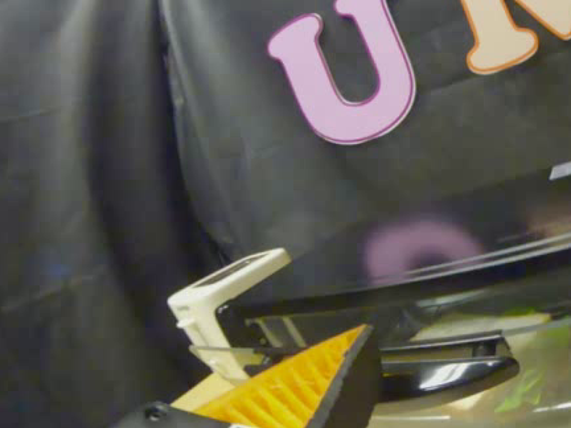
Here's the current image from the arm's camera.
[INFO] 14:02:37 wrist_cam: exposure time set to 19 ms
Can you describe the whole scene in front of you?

A black backdrop fills much of the view, with large pastel cut-out letters near the top. Below them is a glossy, dark-topped container with a black handle and clear sides, and a white device stands beside it. An orange ribbed piece with a dark edge sticks up from the bottom of the view.

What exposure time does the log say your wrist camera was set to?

19 ms

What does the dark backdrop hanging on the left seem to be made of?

It looks like black fabric or a similar soft sheet, as it hangs in folds.

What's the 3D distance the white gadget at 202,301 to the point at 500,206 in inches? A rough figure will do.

Approximately 18 inches.

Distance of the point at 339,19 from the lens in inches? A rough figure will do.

Approximately 28 inches.

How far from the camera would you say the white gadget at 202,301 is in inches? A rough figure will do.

Approximately 24 inches.

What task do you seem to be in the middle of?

The task isn't clear from this one view, though your gripper seems to be near a dark-lidded container with a handle.

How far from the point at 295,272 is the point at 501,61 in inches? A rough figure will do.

Approximately 19 inches.

